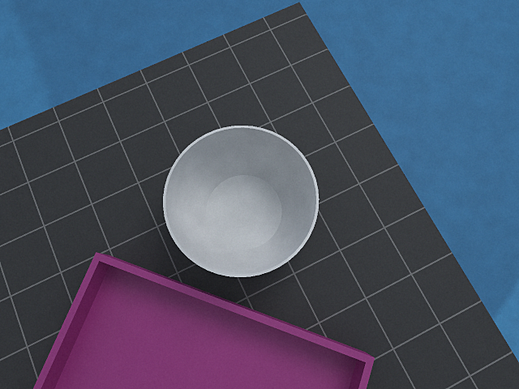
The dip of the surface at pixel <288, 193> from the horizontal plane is 51°.
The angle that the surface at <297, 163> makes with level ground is 80°.
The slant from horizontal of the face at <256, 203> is 0°.
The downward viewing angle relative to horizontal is 76°.
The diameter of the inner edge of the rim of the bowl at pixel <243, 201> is 123mm.
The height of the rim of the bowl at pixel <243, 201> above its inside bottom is 57mm.
